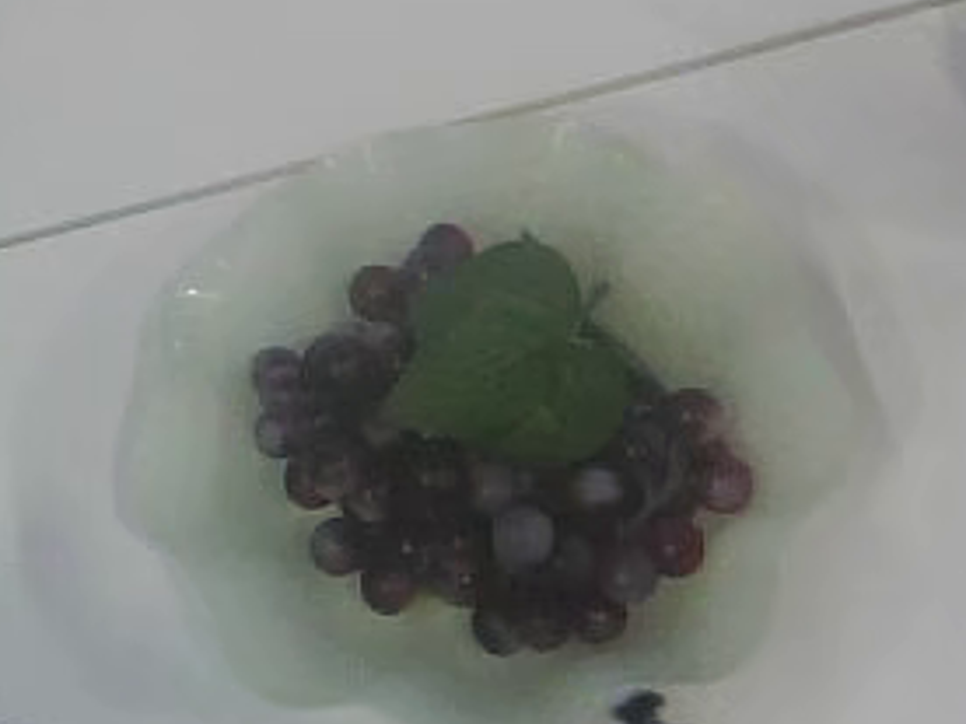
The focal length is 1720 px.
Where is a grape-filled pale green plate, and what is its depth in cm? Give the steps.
Location: (719, 302)
Edge pixels: (145, 327), (792, 521)
Apparent size = √((792 - 145)² + (521 - 327)²) = 675 px
Actual size ≈ 22.3 cm
Distance from the camera = focal length × actual size / apparent size = 1720 × 22.3 / 675 = 56.8 cm
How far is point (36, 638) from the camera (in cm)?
59.9
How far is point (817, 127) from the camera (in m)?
0.625
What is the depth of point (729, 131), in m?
0.631
